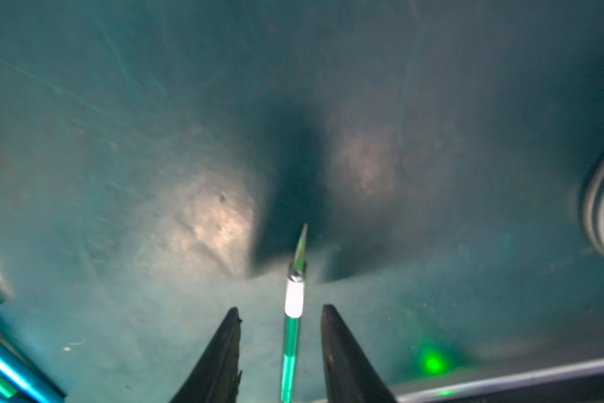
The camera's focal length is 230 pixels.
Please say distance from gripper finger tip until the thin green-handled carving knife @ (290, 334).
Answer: 3.1 cm
